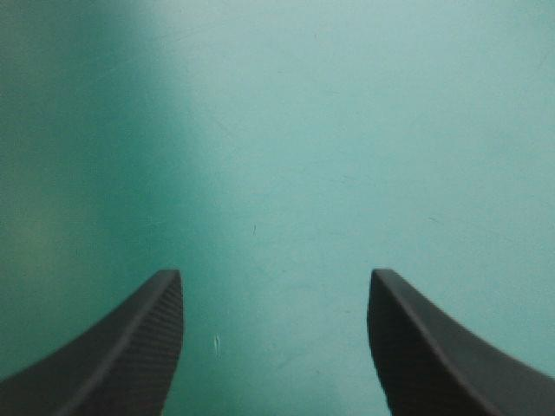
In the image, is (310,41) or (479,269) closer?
(479,269)

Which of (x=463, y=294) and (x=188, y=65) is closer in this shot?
(x=463, y=294)

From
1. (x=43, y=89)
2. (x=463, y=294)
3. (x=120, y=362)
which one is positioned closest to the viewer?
(x=120, y=362)

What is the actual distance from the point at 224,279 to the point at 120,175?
0.344 feet

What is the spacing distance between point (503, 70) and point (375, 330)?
30.1 cm

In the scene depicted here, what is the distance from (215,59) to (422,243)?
0.700ft

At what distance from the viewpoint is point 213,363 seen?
0.761ft

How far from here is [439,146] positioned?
302 millimetres

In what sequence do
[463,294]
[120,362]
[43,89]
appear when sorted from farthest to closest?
[43,89], [463,294], [120,362]

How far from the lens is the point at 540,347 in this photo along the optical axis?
0.23 metres

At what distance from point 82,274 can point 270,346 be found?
0.393 ft

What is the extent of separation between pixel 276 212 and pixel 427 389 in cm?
20.0

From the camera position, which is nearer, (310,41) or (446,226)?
(446,226)

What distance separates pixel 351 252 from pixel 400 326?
0.17 metres

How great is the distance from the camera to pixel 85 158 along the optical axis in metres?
0.30

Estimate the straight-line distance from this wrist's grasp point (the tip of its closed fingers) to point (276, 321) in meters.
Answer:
0.13

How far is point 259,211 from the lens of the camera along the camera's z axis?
0.914 feet

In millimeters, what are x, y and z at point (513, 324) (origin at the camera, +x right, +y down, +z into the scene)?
(133, 77, 241)

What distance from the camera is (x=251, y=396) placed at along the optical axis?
8.81 inches

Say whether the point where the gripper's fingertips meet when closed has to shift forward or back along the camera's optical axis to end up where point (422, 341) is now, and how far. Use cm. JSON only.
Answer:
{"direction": "back", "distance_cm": 3.7}

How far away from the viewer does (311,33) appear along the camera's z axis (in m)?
0.36

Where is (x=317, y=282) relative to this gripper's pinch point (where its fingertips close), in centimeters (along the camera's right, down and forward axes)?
(2.4, 2.6, 13.4)

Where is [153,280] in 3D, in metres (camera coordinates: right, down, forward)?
(-0.030, 0.023, 0.107)

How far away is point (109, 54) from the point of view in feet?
1.16

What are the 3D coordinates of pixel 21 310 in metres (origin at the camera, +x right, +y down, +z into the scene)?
(-0.144, 0.071, 0.247)

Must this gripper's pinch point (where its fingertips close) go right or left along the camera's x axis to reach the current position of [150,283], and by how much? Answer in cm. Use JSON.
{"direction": "left", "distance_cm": 3.2}

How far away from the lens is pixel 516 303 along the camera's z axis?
0.25 m
